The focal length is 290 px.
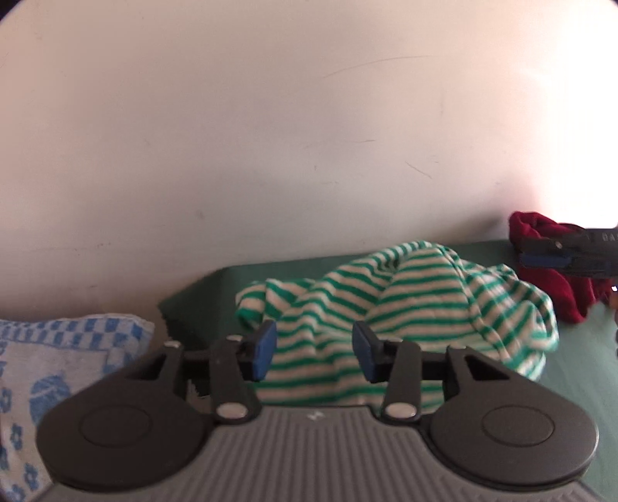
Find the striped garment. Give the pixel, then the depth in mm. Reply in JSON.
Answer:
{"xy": [406, 305], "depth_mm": 213}

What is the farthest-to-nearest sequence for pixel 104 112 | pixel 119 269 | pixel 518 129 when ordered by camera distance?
pixel 518 129 → pixel 119 269 → pixel 104 112

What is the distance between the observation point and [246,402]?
0.06 m

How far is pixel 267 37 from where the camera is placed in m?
0.22

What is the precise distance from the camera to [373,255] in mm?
257

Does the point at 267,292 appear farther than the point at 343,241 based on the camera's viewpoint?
No

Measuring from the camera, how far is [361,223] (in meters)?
0.40

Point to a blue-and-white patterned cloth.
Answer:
(49, 356)

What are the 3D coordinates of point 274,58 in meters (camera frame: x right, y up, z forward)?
(-0.046, 0.198, 0.237)

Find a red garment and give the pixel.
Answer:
(549, 271)

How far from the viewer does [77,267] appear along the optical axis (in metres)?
0.29

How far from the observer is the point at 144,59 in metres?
0.19

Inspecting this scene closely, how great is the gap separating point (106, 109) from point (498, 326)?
42.2 cm

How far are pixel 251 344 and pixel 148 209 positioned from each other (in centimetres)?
26.9

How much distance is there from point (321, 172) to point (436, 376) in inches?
11.24

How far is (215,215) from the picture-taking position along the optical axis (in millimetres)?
324

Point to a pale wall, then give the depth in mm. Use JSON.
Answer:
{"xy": [270, 135], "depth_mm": 289}

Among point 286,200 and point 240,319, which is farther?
point 286,200

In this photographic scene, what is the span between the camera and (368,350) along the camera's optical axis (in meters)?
0.11

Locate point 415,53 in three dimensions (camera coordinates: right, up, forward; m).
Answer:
(0.114, 0.242, 0.269)

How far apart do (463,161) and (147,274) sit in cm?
48.7
